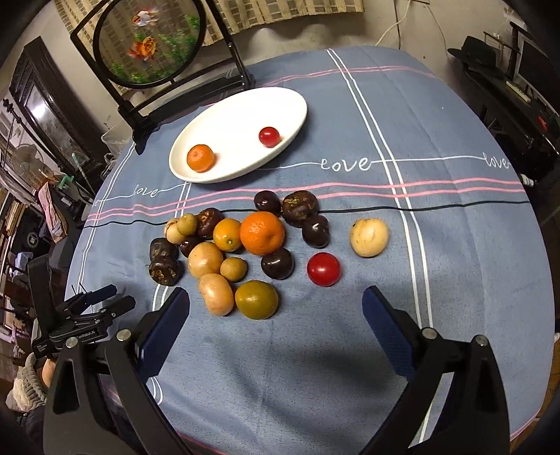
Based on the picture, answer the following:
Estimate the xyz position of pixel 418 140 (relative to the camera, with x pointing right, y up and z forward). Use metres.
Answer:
(0.197, 0.123, 0.235)

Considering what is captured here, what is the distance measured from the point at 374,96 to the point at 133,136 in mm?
596

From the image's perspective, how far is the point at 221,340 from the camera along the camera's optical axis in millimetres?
201

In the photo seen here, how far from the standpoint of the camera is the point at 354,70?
13.84 inches

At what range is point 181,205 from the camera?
0.318 meters

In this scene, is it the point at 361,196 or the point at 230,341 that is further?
the point at 361,196

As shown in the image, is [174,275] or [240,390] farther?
[174,275]

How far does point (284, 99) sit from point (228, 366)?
1.351 feet

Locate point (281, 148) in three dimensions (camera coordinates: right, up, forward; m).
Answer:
(0.006, 0.108, 0.275)

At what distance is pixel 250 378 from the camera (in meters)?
0.173

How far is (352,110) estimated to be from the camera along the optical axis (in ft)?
0.981

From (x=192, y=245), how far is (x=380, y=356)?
24.0 centimetres

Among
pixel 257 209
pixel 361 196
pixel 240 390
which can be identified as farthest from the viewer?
pixel 257 209

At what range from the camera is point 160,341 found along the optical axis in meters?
0.073

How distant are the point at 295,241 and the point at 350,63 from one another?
449 mm

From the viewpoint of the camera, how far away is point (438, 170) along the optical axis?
20.7 centimetres

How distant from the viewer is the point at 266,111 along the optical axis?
35.9 centimetres

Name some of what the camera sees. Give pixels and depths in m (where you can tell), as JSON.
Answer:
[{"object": "plate", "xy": [242, 116], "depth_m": 0.380}, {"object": "round fruit", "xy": [370, 237], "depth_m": 0.182}, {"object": "tomato", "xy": [268, 137], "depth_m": 0.289}, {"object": "framed screen", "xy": [151, 42]}, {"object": "tangerine", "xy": [200, 158], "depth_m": 0.308}, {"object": "table", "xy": [455, 252], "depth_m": 0.164}]
